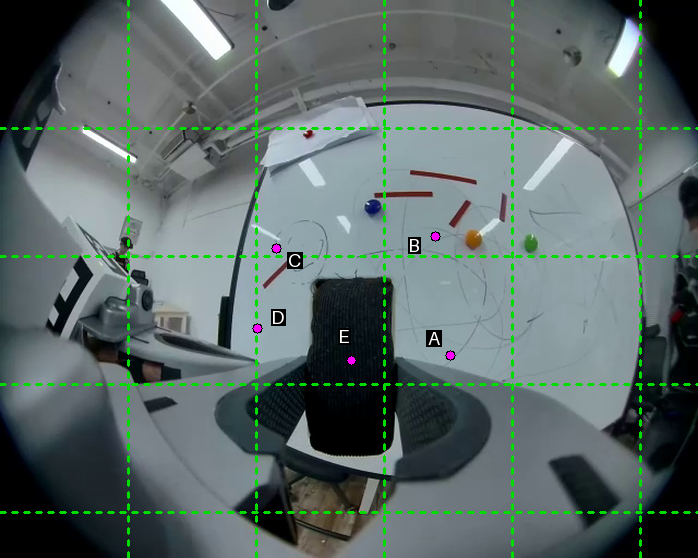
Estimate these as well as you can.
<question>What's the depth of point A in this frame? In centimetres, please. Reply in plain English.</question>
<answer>Close to 21.4 centimeters.</answer>
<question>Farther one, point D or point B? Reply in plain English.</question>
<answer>That's point D.</answer>
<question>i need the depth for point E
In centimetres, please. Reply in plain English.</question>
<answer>Point E sits about 9.5 centimeters away.</answer>
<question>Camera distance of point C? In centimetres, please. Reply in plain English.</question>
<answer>Looks like 32.5 centimeters.</answer>
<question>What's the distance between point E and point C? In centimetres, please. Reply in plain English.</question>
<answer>My estimate is 30.1 centimeters.</answer>
